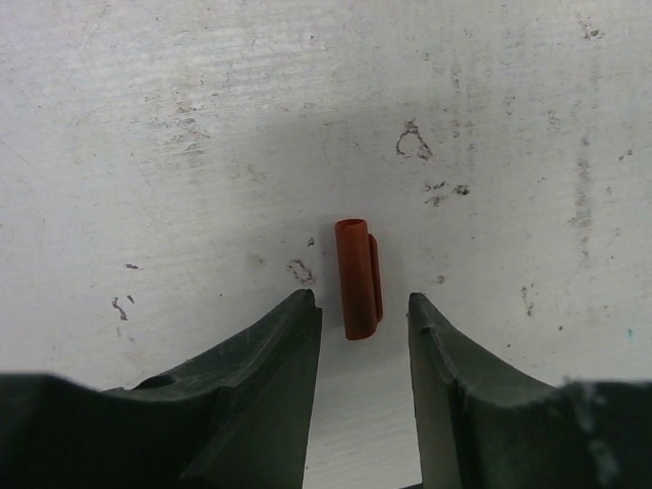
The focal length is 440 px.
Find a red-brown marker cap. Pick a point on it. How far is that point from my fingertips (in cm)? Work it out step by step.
Where the fingertips would meet: at (360, 300), depth ~ 14.9 cm
Red-brown marker cap: at (355, 241), depth ~ 14.9 cm
Forward = object depth - fingertip depth = 14.9 - 14.9 = 0.0 cm
Right of the fingertips ~ -0.2 cm
Down from the fingertips ~ -2.0 cm
Straight-line distance = sqrt(forward**2 + right**2 + down**2) = sqrt(0.0**2 + (-0.2)**2 + (-2.0)**2) = 2.0 cm
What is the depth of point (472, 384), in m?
0.07
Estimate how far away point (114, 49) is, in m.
0.13
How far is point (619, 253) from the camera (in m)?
0.18
